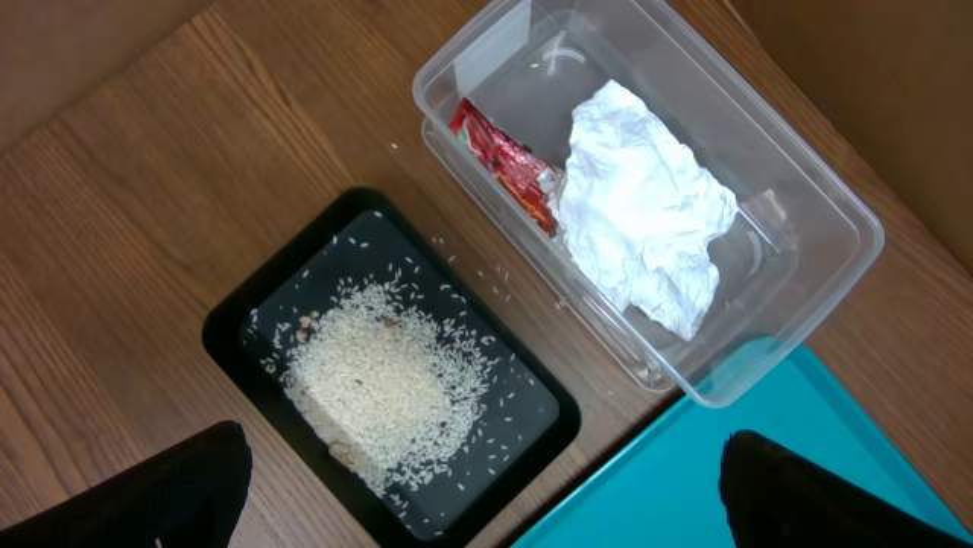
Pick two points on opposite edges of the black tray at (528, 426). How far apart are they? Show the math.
Actual size ~ 28.8 cm
Opposite edges: (275, 254), (506, 503)
Size in the image = sqrt((506 - 275)**2 + (503 - 254)**2) = 340 px
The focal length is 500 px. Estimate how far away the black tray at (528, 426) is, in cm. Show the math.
Depth = focal length * actual size / size in the image = 500 * 28.8 / 340 = 42.4 cm
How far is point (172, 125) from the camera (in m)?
0.443
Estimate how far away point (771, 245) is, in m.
0.440
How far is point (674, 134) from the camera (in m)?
0.442
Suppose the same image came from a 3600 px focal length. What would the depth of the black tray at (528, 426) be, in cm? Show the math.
Depth = focal length * actual size / size in the image = 3600 * 28.8 / 340 = 304.9 cm
